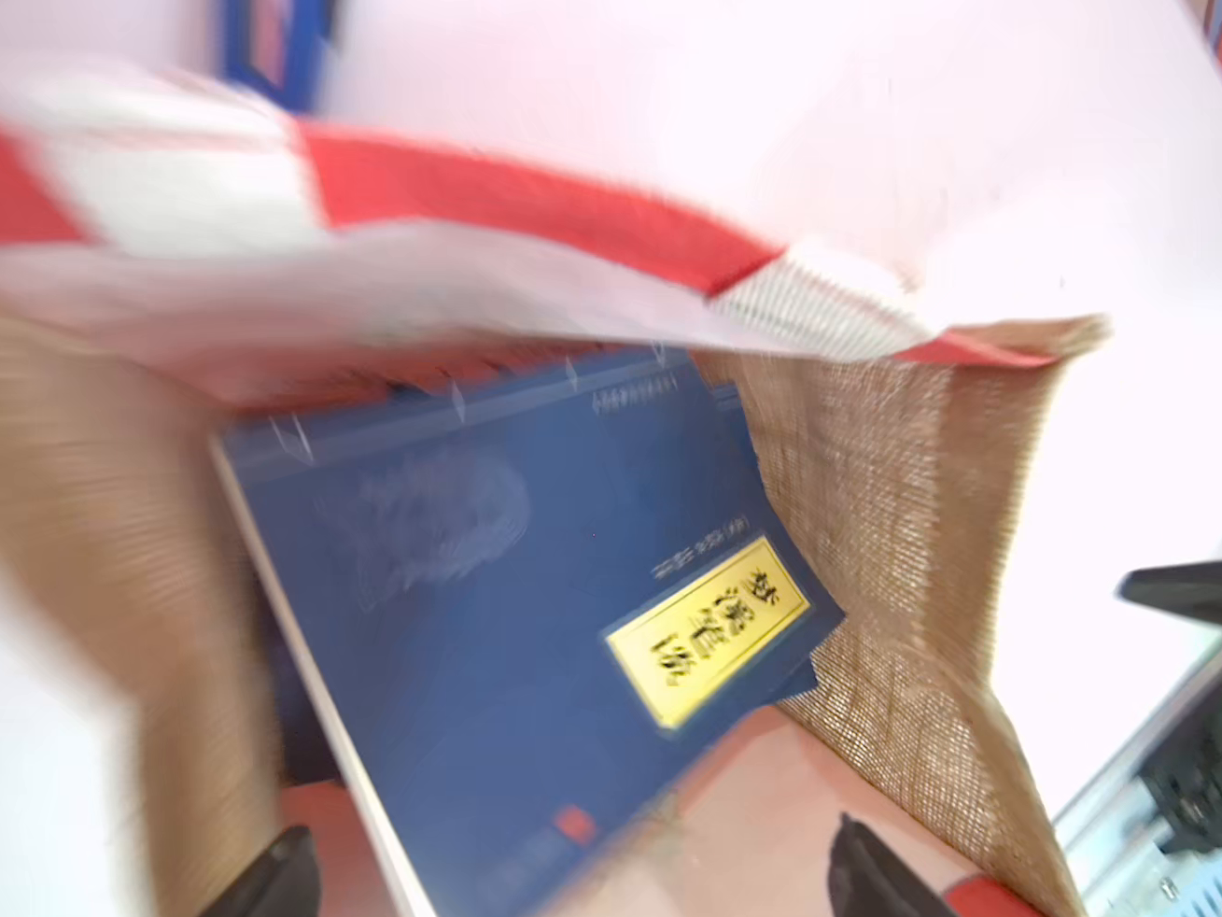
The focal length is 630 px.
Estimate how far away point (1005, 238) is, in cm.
41.5
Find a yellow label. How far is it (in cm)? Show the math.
Position in the image: (687, 645)
Opposite edges: (683, 587), (738, 670)
Size in pixels = sqrt((738 - 683)**2 + (670 - 587)**2) = 100 px
Physical size ~ 3.2 cm
Depth = focal length * physical size / size in pixels = 630 * 3.2 / 100 = 20.2 cm
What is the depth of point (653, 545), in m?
0.216
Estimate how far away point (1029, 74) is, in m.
0.427
